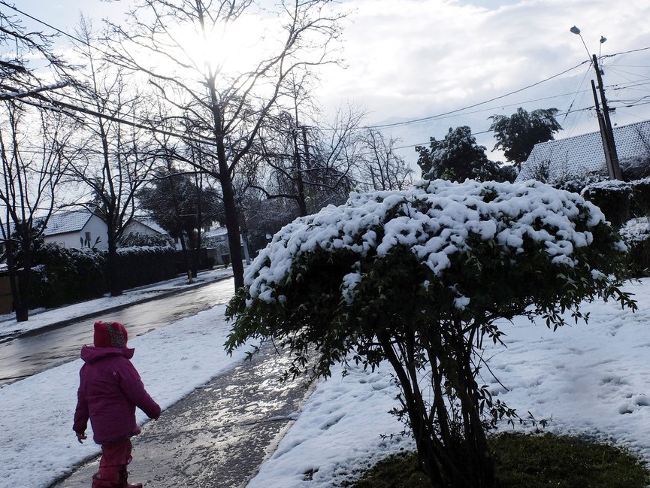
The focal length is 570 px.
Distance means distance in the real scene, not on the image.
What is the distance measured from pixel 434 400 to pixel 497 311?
0.62 metres

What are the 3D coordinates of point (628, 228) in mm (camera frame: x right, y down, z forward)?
(5554, -275, 10327)

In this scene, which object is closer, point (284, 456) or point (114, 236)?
point (284, 456)

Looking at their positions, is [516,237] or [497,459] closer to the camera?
[516,237]

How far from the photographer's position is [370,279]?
2524 millimetres

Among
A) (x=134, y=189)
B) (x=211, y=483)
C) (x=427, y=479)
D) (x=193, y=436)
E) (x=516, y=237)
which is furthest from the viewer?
(x=134, y=189)

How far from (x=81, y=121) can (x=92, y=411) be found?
5.82 metres

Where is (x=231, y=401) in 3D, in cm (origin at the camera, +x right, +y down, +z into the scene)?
(-101, 172, 618)

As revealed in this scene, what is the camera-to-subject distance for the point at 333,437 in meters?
4.43

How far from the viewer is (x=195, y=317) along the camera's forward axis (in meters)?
14.1

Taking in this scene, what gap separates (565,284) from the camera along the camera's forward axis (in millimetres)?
2500

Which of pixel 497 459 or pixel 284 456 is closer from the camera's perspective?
pixel 497 459

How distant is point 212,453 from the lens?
15.2ft

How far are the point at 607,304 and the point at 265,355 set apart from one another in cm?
500

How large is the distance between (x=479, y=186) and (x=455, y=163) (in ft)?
137

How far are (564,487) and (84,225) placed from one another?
60025 mm

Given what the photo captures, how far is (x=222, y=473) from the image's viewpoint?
4.16 meters

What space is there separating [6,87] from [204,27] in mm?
5985

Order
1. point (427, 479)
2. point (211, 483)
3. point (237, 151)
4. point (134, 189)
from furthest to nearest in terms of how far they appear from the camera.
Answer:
point (134, 189)
point (237, 151)
point (211, 483)
point (427, 479)

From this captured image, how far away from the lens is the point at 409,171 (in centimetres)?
4211

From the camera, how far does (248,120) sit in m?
13.3

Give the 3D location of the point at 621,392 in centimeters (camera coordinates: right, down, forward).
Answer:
(231, 116, 440)

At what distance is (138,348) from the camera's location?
10455 millimetres
